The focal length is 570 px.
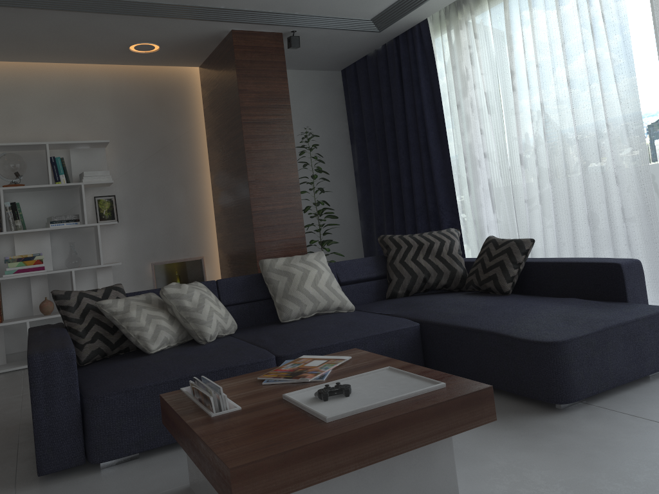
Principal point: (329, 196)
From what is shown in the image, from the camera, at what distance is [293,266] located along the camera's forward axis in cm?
351

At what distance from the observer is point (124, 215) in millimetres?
5263

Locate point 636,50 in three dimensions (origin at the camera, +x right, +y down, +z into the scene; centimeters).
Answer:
(191, -91, 353)

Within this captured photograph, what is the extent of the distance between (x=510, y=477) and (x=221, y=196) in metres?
3.94

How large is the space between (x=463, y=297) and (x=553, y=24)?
6.65ft

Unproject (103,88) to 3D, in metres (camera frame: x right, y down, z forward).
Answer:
(-2.10, -1.00, 5.29)

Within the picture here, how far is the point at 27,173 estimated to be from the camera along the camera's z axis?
493cm

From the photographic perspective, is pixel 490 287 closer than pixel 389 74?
Yes

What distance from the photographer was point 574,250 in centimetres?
391

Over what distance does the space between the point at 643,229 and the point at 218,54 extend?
361cm

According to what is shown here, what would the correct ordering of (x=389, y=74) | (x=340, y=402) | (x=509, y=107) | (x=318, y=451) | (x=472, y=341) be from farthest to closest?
(x=389, y=74) → (x=509, y=107) → (x=472, y=341) → (x=340, y=402) → (x=318, y=451)

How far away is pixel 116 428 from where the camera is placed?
89.1 inches

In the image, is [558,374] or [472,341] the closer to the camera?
[558,374]

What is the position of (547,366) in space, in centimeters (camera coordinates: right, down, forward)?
(89, 70, 232)

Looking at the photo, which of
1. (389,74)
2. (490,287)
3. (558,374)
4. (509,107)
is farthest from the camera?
(389,74)

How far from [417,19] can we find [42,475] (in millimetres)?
4251

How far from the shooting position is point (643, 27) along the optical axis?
3480mm

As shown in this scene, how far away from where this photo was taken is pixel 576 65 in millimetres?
3803

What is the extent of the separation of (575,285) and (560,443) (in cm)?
133

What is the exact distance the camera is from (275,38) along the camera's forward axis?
486 centimetres

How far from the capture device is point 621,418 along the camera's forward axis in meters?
2.17

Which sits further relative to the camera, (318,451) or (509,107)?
(509,107)

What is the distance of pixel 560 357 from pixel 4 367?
13.9 feet
